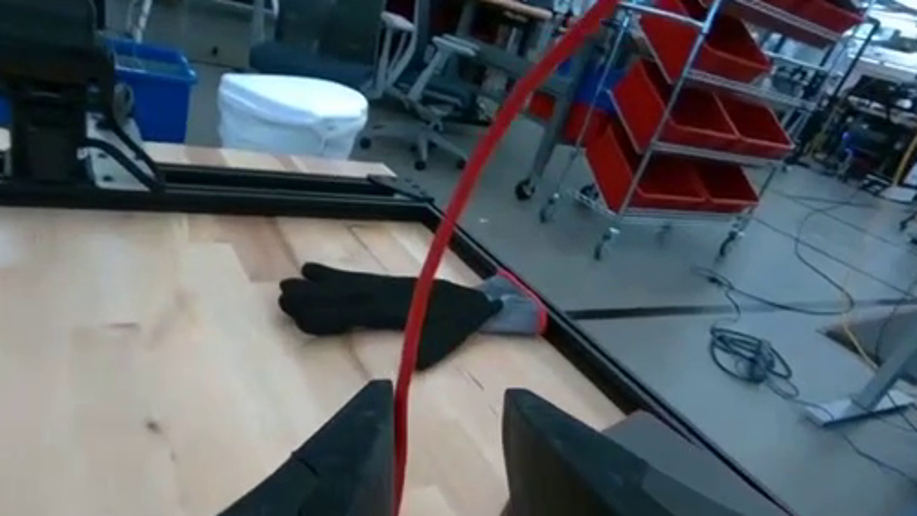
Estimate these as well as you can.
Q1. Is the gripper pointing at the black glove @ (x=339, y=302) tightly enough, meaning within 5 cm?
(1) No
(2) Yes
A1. (1)

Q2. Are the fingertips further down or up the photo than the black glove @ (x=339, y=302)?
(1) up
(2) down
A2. (2)

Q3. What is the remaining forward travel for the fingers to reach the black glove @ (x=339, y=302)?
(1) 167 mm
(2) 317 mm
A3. (2)

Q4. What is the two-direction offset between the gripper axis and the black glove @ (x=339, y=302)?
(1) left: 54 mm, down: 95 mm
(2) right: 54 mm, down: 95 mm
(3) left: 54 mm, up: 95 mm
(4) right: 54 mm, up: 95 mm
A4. (1)

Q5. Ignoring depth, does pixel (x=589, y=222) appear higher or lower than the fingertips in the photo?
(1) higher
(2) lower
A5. (1)

